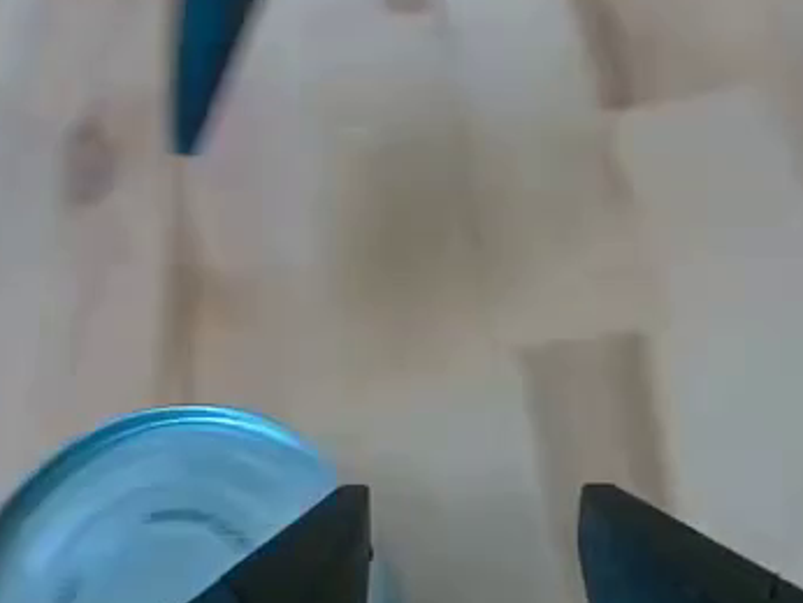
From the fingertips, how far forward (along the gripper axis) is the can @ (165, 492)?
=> around 5.7 cm
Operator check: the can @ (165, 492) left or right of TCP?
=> left
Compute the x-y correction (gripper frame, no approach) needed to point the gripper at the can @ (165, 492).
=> left: 6.7 cm, then down: 2.5 cm
